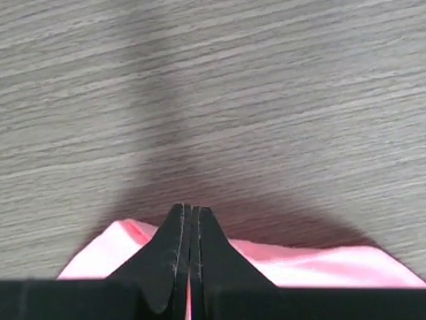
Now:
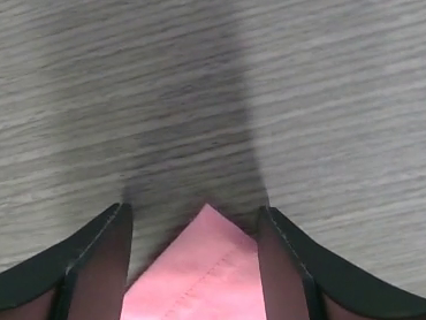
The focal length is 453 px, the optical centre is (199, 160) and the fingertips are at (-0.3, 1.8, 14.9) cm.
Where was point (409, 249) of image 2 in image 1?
[364, 141]
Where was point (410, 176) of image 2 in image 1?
[364, 78]
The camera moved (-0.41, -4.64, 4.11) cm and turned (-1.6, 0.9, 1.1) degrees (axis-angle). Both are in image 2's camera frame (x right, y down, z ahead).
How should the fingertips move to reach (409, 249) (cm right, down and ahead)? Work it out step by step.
In image 1: (364, 141)
Lens distortion: small
With the camera's turn undone = (364, 141) rotated by (1.6, -0.9, -1.1) degrees = (356, 125)
Disparity in y = 125 − 249 = -124 px
Pixels from centre = 125 − 160 = -35 px
Depth = (focal length × move down − pixels from centre × move ahead) / disparity = (453 × (-4.64) − (-35) × 4.11) / (-124) = (-2101.92 − (-143.85)) / (-124) = -1958.07 / (-124) = 15.8 cm
Right of the camera = (x − centre x) × depth / focal length = (409 − 199) × 15.8 / 453 = 7.3 cm
Down from the camera = (y − centre y) × depth / focal length = (249 − 160) × 15.8 / 453 = 3.1 cm
Offset = (right, down, depth) − fingertips = (7.3, 3.1, 15.8) − (-0.3, 1.8, 14.9) = (7.6, 1.3, 0.9) cm
If I closed now, would that point be between the fingertips? no
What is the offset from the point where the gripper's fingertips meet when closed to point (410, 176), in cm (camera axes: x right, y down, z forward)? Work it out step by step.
In image 1: (364, 78)
Lens distortion: small
With the camera's turn undone = (364, 78) rotated by (1.6, -0.9, -1.1) degrees = (355, 62)
Disparity in y = 62 − 176 = -114 px
Pixels from centre = 62 − 160 = -98 px
Depth = (focal length × move down − pixels from centre × move ahead) / disparity = (453 × (-4.64) − (-98) × 4.11) / (-114) = (-2101.92 − (-402.78)) / (-114) = -1699.14 / (-114) = 14.9 cm
Right of the camera = (x − centre x) × depth / focal length = (410 − 199) × 14.9 / 453 = 6.9 cm
Down from the camera = (y − centre y) × depth / focal length = (176 − 160) × 14.9 / 453 = 0.5 cm
Offset = (right, down, depth) − fingertips = (6.9, 0.5, 14.9) − (-0.3, 1.8, 14.9) = (7.2, -1.3, 0.0) cm
If I closed now, would that point be between the fingertips? no
